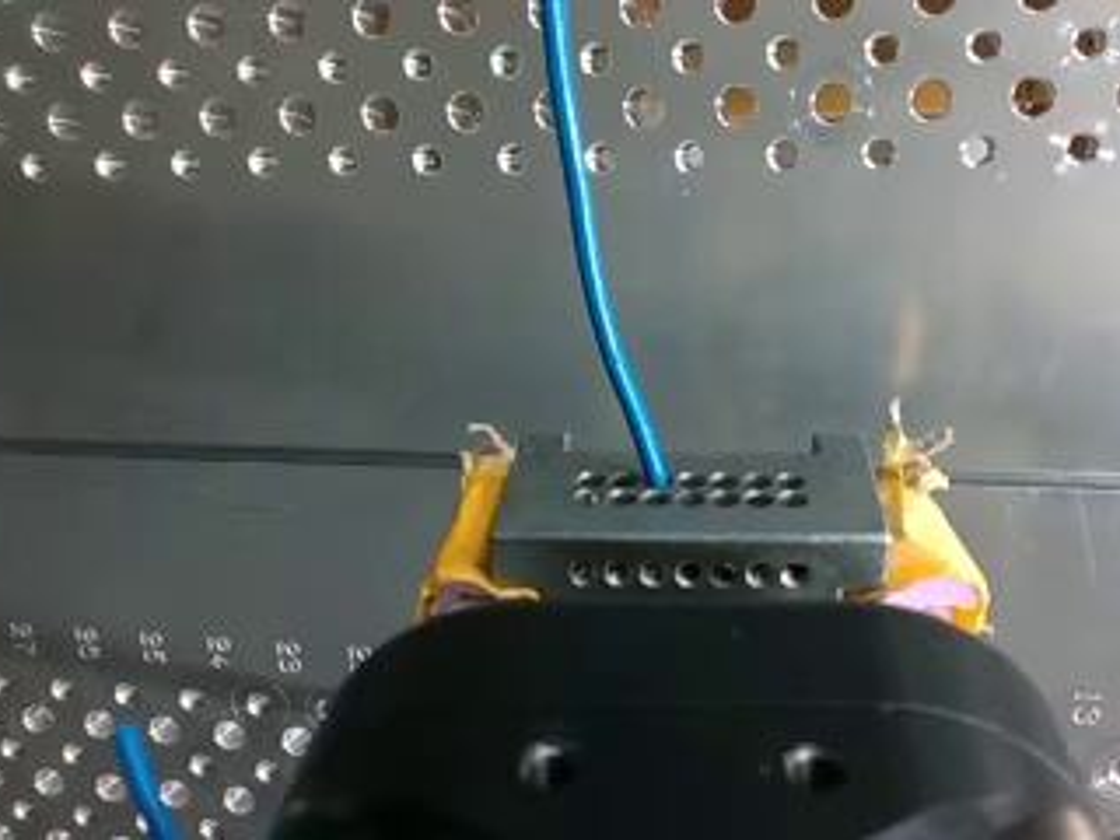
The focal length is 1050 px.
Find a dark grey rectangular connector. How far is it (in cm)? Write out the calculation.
Pixel: (764, 526)
Edges: (498, 521), (879, 517)
Apparent size = √((879 − 498)² + (521 − 517)²) = 381 px
Actual size ≈ 4.4 cm
Distance from the camera = focal length × actual size / apparent size = 1050 × 4.4 / 381 = 12.1 cm
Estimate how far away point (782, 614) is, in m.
0.09
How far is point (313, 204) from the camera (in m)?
0.24
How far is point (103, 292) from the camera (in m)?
0.26
